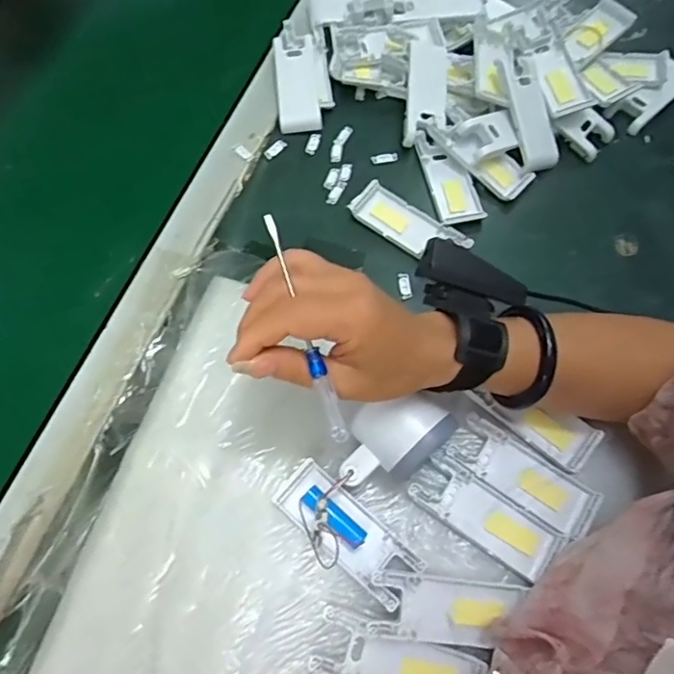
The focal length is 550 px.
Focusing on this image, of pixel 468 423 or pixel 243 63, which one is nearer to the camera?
pixel 468 423

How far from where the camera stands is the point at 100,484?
0.39 m

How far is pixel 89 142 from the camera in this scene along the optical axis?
2.370 feet

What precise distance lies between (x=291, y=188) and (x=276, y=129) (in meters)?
0.07

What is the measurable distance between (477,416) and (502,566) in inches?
4.06

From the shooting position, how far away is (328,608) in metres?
0.36

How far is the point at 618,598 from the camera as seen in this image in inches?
11.28

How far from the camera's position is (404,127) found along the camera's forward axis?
1.682 ft

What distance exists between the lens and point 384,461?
0.37 meters

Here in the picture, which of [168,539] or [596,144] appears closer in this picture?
[168,539]

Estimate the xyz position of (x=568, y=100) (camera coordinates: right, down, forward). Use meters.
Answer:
(0.216, -0.221, 0.512)

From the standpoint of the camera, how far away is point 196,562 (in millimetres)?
369

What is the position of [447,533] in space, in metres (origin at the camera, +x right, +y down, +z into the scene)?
(0.076, 0.135, 0.376)

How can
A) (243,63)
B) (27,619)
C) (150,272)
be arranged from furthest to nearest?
1. (243,63)
2. (150,272)
3. (27,619)

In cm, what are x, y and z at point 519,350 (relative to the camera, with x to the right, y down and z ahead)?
(11.9, 0.9, 35.8)

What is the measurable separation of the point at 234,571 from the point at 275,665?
63mm

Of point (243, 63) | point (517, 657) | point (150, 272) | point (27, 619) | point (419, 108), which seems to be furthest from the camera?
point (243, 63)

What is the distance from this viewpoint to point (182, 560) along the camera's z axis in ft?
1.21

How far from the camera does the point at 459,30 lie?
1.808 feet

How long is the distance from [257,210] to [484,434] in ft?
0.89

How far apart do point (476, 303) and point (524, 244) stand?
184 mm

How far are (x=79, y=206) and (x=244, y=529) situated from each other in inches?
22.27

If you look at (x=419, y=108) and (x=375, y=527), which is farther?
(x=419, y=108)
